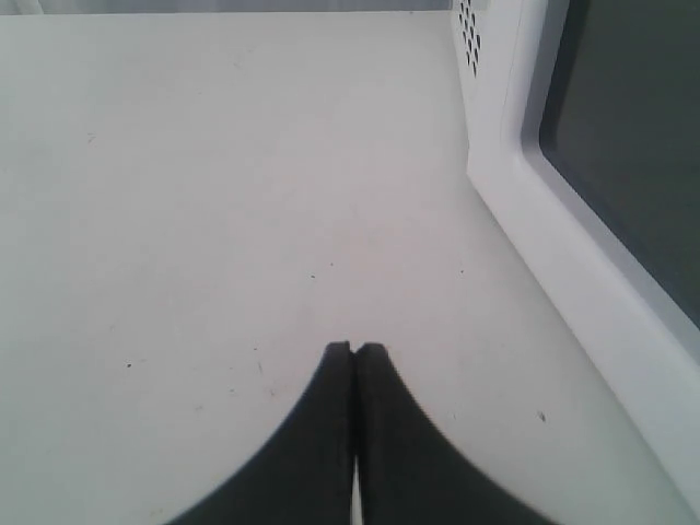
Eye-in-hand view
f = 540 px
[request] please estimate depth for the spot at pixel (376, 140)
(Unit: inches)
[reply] 17.5 in.
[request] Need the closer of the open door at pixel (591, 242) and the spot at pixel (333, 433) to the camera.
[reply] The spot at pixel (333, 433).
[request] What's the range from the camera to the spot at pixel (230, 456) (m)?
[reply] 0.234 m.
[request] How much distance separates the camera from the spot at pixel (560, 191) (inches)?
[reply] 10.8 in.
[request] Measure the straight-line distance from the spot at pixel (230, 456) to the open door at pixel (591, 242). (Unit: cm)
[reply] 18.6 cm.
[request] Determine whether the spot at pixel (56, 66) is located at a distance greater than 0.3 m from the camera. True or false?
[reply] True.
